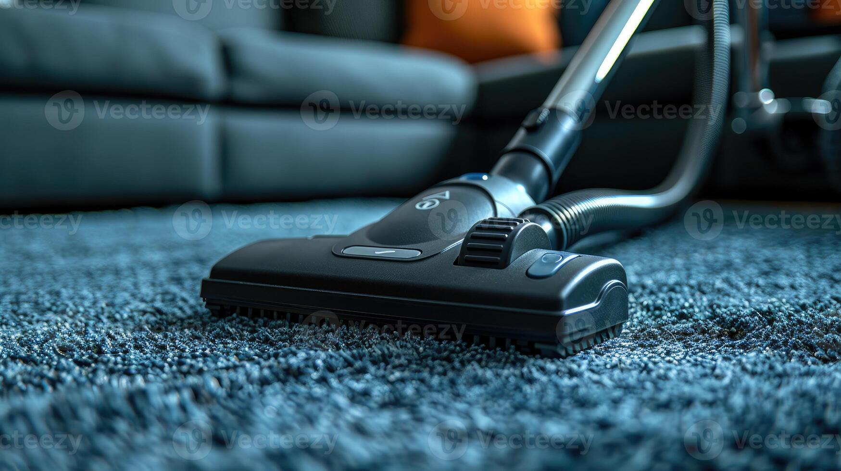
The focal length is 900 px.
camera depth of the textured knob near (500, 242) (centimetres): 61.2
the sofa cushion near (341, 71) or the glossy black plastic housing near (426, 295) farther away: sofa cushion
